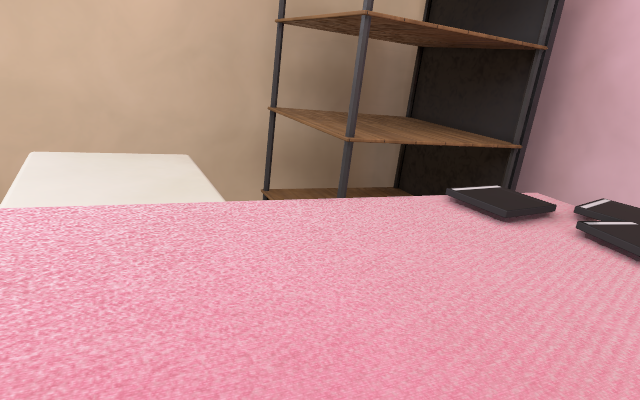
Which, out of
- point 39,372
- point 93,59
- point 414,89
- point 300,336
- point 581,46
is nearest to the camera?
point 39,372

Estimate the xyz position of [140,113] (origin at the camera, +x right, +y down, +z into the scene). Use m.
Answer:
(-0.812, -0.392, 1.970)

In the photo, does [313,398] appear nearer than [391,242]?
Yes

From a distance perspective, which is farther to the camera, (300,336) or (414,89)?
(414,89)

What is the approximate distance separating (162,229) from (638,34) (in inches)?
64.61

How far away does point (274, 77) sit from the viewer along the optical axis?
5.775 ft

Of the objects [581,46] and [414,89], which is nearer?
[581,46]

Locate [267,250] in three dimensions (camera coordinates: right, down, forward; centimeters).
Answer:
(-6.5, 6.3, 53.9)

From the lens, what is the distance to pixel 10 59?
170.4 cm

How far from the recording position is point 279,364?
0.34 m

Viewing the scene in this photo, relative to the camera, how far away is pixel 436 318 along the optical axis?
0.43m

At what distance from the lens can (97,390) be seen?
11.50 inches

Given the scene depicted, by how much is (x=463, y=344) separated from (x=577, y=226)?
1.584 ft

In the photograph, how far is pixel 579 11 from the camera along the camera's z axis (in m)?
1.61

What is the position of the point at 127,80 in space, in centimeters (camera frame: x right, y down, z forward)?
(-84.3, -52.3, 190.6)

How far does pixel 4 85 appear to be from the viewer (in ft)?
5.65

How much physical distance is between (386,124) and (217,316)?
1411 mm

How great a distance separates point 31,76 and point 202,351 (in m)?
1.87

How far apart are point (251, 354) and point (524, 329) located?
27.2 cm

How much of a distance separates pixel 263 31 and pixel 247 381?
2.02 metres

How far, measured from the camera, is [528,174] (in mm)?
1823

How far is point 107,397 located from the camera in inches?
11.32

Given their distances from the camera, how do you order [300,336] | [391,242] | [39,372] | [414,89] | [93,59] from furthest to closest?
[414,89] > [93,59] > [391,242] > [300,336] > [39,372]
